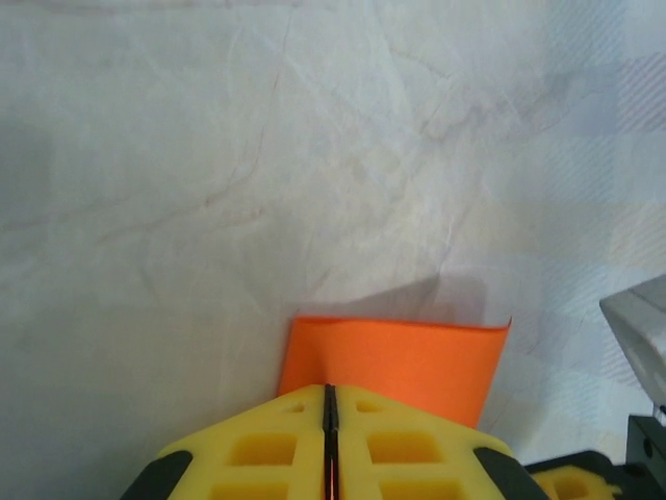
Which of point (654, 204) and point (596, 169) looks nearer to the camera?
point (596, 169)

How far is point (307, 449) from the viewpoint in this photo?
2.47 inches

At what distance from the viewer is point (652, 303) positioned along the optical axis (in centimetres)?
12.0

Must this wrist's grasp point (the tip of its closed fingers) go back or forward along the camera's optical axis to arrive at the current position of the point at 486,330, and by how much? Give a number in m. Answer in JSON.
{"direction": "forward", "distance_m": 0.043}

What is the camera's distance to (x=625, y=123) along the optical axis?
0.261 metres

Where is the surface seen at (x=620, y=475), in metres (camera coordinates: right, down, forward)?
(0.100, 0.076, 0.138)

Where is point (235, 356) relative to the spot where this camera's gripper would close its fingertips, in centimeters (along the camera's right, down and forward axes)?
(-1.9, -1.5, -1.3)

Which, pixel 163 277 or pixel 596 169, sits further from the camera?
pixel 596 169

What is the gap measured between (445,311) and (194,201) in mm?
91

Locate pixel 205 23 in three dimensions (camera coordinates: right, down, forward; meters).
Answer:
(-0.020, -0.038, 0.068)

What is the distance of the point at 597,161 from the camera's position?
227 millimetres

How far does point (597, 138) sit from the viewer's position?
0.729ft

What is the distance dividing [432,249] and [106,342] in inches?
3.53

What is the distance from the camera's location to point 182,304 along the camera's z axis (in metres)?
0.071

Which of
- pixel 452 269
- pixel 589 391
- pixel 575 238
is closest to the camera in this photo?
pixel 452 269

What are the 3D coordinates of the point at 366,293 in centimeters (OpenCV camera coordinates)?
(1.0, 1.1, 10.4)

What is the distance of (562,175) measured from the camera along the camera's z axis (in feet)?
0.628

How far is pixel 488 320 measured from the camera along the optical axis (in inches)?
6.04

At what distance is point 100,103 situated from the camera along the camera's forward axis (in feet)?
0.193

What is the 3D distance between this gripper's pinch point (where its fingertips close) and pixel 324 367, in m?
0.009

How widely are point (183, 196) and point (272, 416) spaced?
4.2cm

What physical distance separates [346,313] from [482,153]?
0.077m

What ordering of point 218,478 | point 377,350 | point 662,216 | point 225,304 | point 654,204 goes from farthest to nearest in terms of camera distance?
1. point 662,216
2. point 654,204
3. point 377,350
4. point 225,304
5. point 218,478

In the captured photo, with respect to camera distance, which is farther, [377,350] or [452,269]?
[452,269]

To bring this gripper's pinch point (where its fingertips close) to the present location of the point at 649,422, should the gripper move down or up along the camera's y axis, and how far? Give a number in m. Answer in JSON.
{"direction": "down", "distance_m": 0.031}

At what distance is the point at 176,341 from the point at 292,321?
26mm

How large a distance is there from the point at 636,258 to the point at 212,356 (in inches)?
14.60
